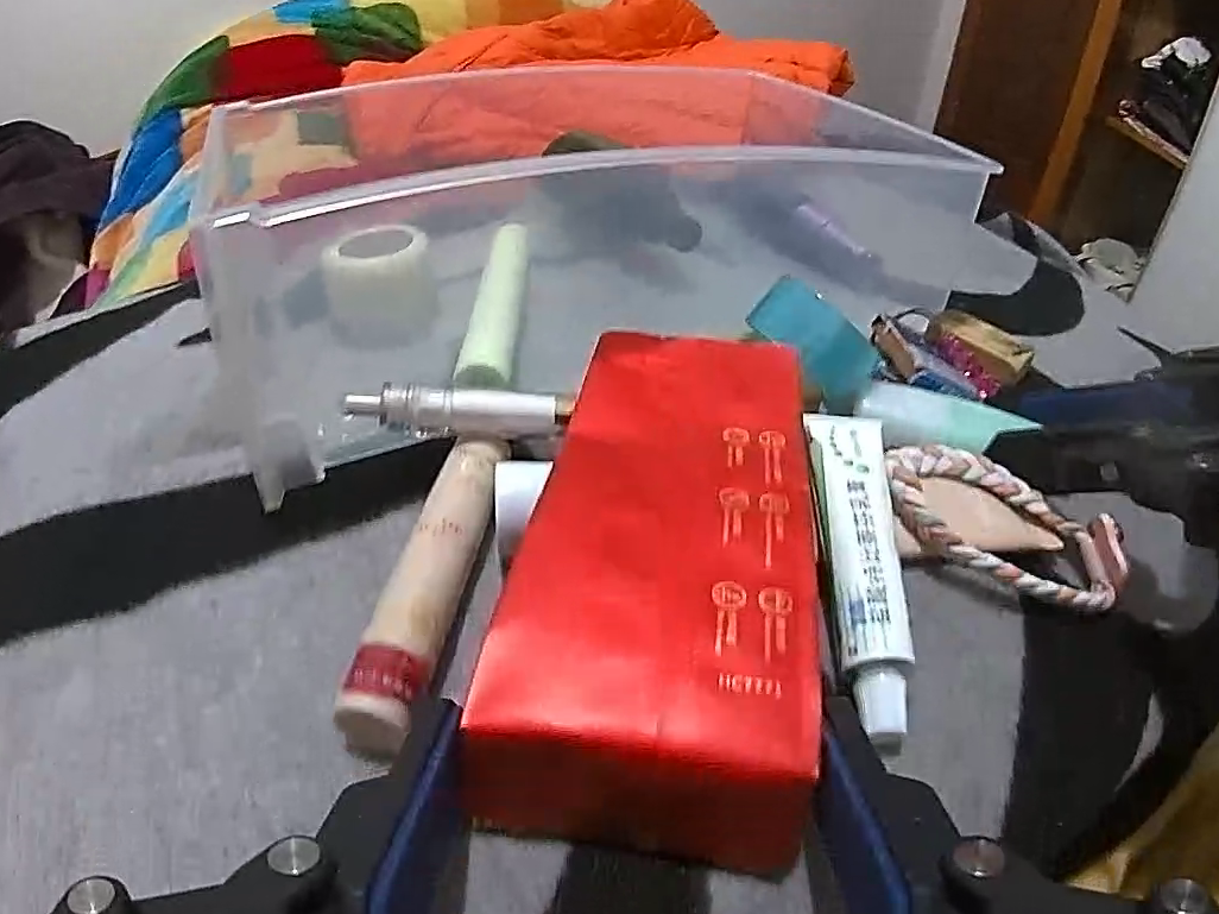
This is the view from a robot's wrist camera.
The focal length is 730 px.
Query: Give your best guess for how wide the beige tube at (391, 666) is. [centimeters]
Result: 1.5 cm
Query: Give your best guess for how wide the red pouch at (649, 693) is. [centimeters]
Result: 5.3 cm
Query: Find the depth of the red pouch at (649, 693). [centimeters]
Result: 10.9 cm
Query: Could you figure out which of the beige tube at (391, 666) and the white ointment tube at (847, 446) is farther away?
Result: the white ointment tube
